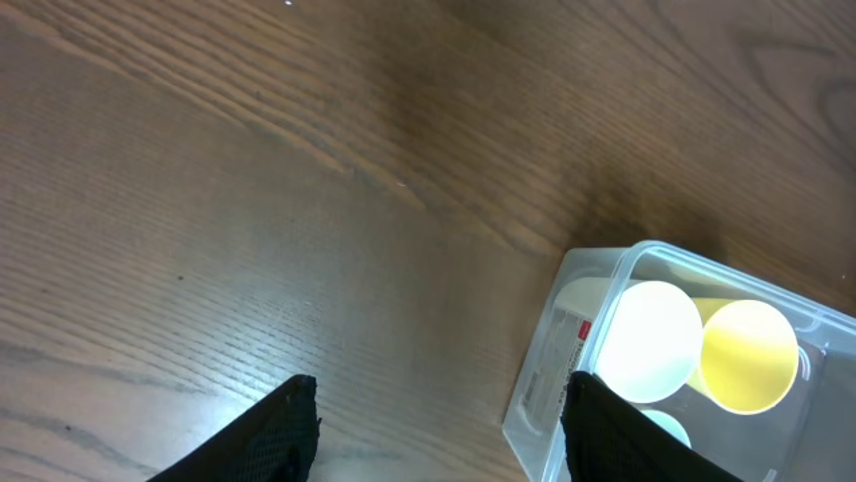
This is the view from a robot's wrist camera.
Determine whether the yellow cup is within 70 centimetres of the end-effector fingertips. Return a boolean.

True

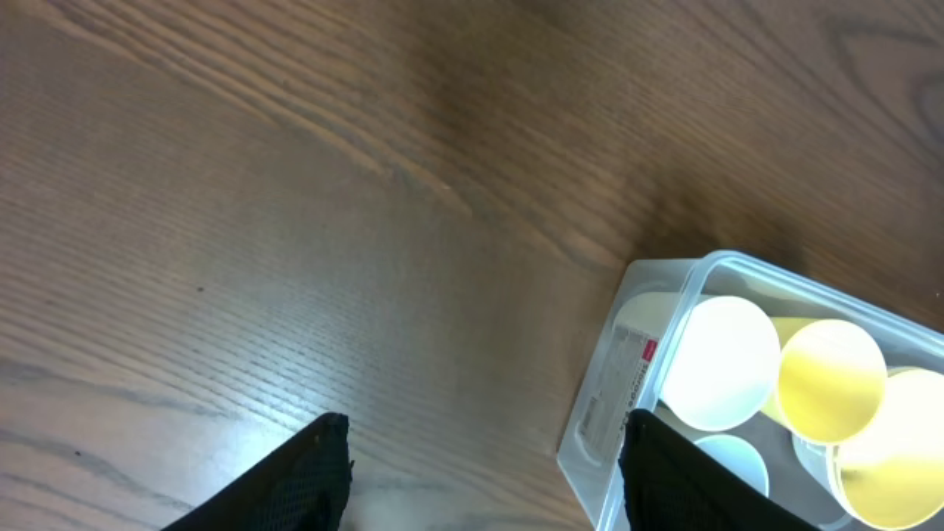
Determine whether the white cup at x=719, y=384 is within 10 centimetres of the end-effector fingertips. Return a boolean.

False

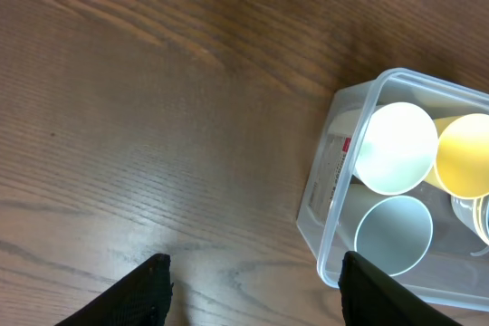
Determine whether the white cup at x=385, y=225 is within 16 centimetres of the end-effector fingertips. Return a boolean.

False

